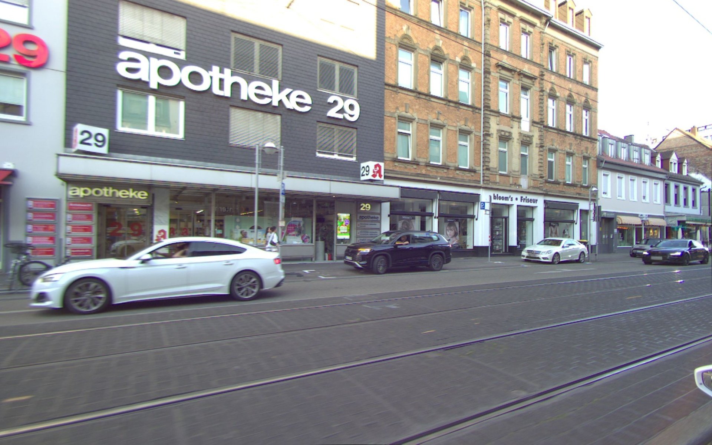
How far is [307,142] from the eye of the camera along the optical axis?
17045 millimetres

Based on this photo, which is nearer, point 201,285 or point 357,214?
point 201,285

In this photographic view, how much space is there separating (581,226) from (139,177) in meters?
31.4

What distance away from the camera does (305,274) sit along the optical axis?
12.9 m

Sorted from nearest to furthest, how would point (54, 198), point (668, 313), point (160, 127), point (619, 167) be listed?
point (668, 313) → point (54, 198) → point (160, 127) → point (619, 167)

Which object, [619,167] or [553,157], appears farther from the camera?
[619,167]

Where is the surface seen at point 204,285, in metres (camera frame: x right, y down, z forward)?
(-3.23, 1.21, 7.63)

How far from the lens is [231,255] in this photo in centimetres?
801

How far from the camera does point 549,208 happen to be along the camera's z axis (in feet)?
92.0

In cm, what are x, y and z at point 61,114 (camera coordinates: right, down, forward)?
(-1016, -363, 1246)

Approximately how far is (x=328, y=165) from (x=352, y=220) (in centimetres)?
293

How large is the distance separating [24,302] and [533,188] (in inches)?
1033

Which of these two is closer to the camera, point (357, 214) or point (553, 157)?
point (357, 214)

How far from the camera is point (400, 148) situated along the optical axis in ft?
66.9

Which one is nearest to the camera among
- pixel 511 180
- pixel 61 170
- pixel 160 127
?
pixel 61 170

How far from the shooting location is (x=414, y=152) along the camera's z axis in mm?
20362

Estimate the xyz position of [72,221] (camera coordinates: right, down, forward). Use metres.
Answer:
(-9.90, -0.11, 12.64)

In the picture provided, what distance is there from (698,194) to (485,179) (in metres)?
43.1

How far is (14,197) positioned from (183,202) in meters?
5.47

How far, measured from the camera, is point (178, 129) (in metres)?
14.3

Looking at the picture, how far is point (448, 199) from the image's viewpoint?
2266 centimetres

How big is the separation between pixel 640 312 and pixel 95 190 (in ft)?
52.3

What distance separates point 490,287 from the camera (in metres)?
9.33
